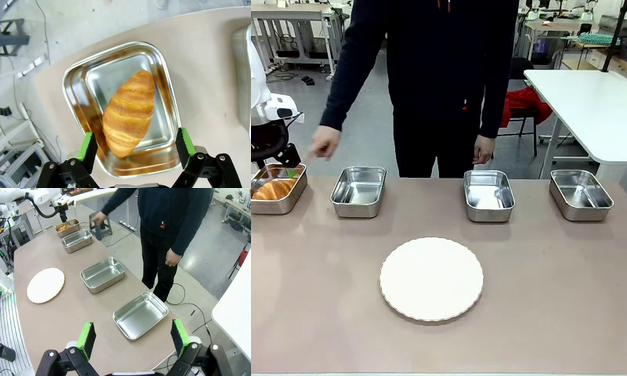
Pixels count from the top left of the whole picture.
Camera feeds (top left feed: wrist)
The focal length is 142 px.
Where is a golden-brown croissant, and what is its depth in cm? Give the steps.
Location: (129, 111)
Opposite edges: (109, 101), (150, 124)
Size in the image = sqrt((150 - 109)^2 + (124 - 101)^2) = 47 px
True size: about 6.2 cm
Depth = focal length * true size / size in the image = 142 * 6.2 / 47 = 18.7 cm
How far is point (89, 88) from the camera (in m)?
0.21
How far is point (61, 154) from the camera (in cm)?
151.6
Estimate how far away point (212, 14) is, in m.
0.15
